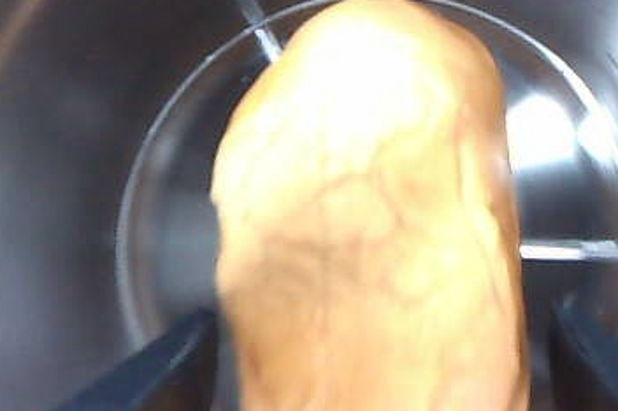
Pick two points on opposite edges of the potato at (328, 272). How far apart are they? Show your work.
Real span ≈ 4.6 cm
Edges: (218, 281), (518, 259)
Span in pixels = √((518 − 218)² + (281 − 259)²) = 301 px
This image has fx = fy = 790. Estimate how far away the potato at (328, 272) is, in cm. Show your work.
Depth = focal length × real span ÷ span in pixels = 790 × 4.6 ÷ 301 = 12.1 cm
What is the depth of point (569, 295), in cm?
20.0
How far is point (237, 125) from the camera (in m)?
0.12
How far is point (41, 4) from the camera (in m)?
0.13
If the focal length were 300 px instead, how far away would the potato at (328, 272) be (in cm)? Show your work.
Depth = focal length × real span ÷ span in pixels = 300 × 4.6 ÷ 301 = 4.6 cm
